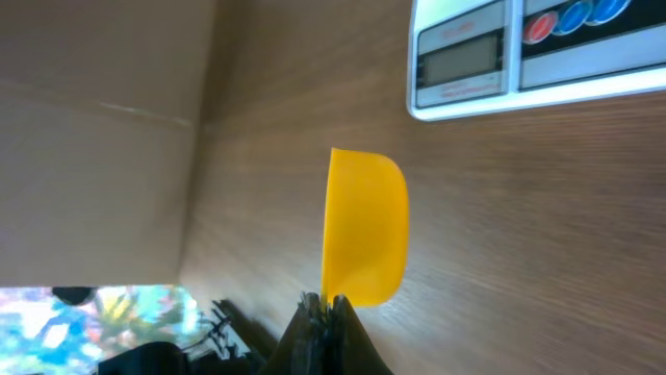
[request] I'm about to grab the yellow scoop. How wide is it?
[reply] Measured across, the yellow scoop comes to 2.8 centimetres.
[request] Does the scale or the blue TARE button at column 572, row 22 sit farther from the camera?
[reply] Of the scale and the blue TARE button at column 572, row 22, the one farther from the camera is the scale.
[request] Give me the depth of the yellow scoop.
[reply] Seen from the camera, the yellow scoop lies at a depth of 11.1 centimetres.
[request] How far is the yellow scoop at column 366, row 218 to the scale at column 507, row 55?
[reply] The estimated distance from the scale at column 507, row 55 to the yellow scoop at column 366, row 218 is 14.7 centimetres.
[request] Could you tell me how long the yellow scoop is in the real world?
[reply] The estimate for the length of the yellow scoop is 5.4 centimetres.
